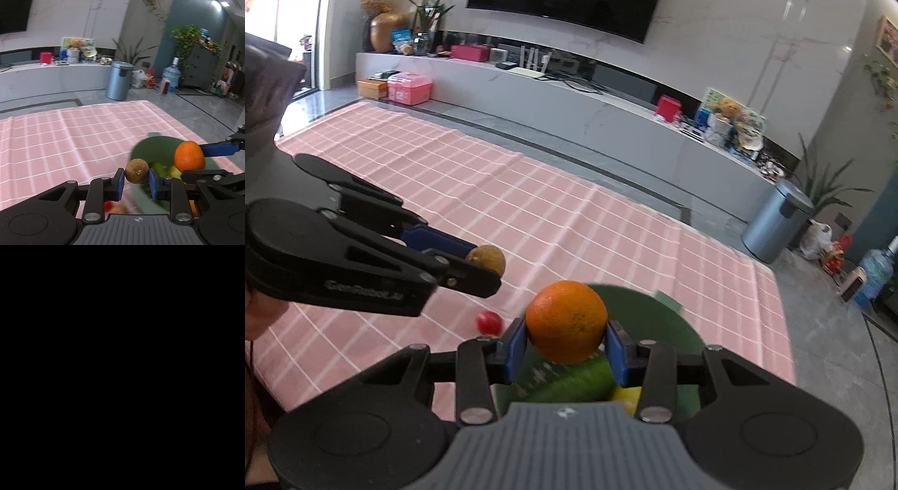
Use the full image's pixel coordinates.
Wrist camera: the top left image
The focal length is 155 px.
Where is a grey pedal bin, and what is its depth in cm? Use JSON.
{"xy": [118, 80], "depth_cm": 147.8}
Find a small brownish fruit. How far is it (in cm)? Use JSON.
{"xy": [119, 209], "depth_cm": 22.7}
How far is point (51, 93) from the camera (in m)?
1.386
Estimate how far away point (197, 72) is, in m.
2.620
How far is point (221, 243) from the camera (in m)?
0.036
